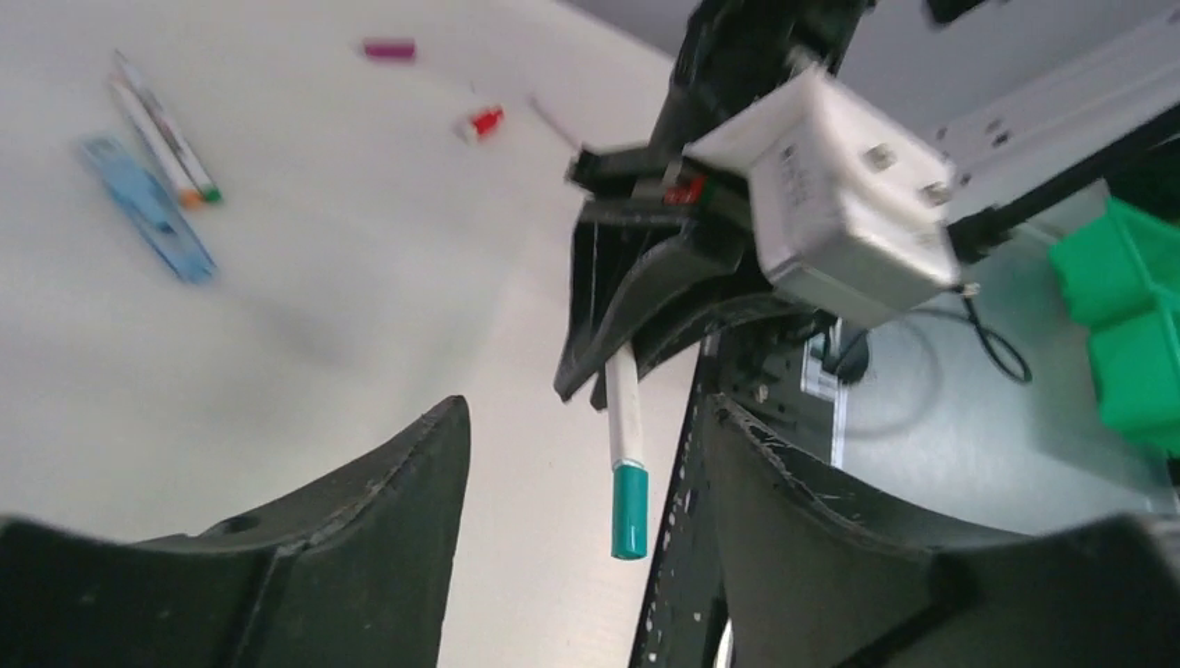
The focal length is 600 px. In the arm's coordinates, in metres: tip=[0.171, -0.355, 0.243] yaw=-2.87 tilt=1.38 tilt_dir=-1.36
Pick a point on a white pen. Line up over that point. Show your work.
White pen: pixel (166, 124)
Where the gripper would land: (460, 546)
Gap right in the image ≈ -0.219 m
Gap up in the image ≈ 0.250 m
Image right, in the arm's axes = (cos(yaw), sin(yaw)) = (cos(-2.87), sin(-2.87)) = (-0.963, -0.268)
Image up, in the arm's axes = (-sin(yaw), cos(yaw)) = (0.268, -0.963)
Move = gap right × image right + gap up × image up = -0.219 × (-0.963, -0.268) + 0.250 × (0.268, -0.963) = (0.278, -0.182) m
New position = tip + move = (0.171, -0.355) + (0.278, -0.182) = (0.449, -0.537) m
Length of the move = √(0.278² + (-0.182)²) = 0.332 m
Lined up to begin with (within 0.02 m)? 0.332 ≥ 0.02, so no
